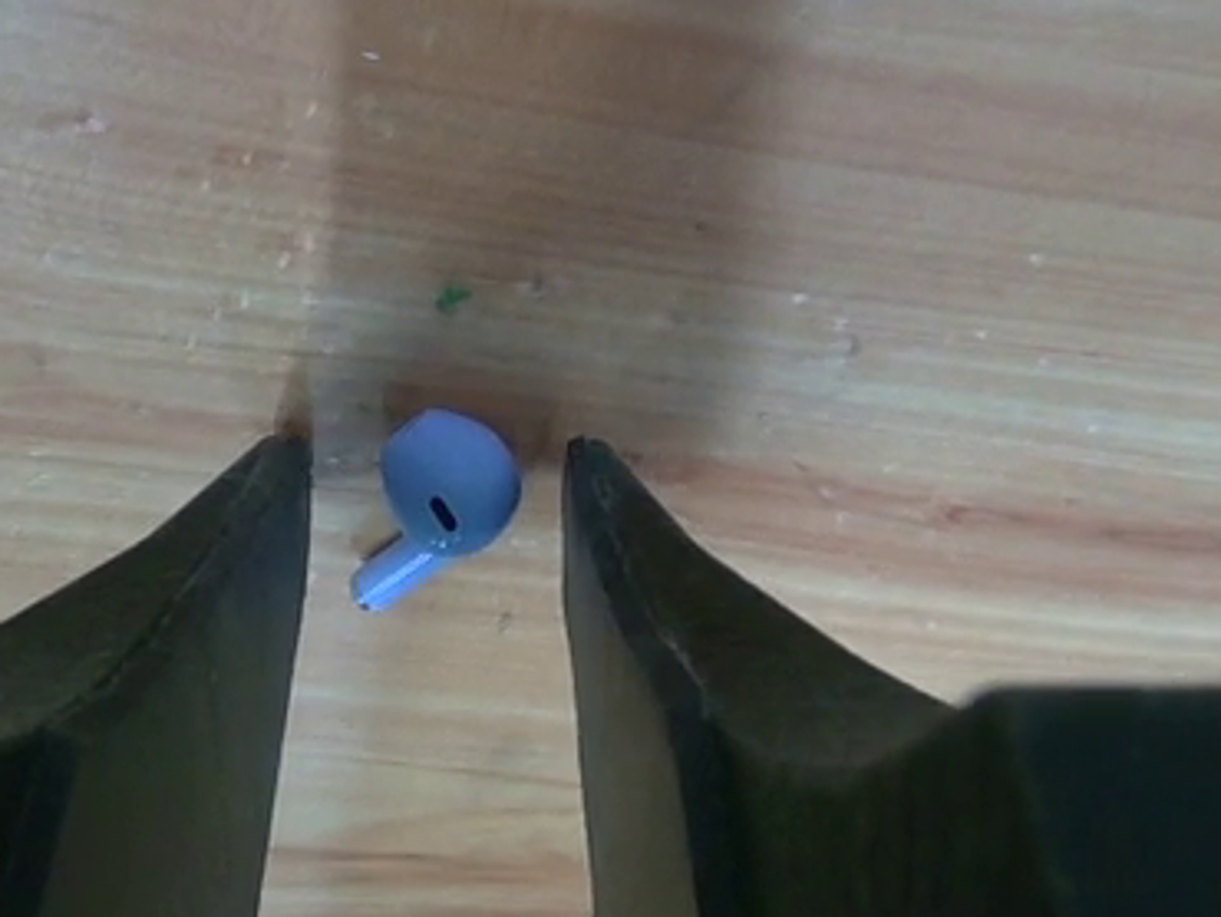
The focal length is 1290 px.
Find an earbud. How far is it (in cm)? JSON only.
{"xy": [450, 476], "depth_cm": 14.3}
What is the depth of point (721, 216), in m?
0.132
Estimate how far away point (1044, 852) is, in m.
0.032
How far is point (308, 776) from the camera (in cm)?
19.3
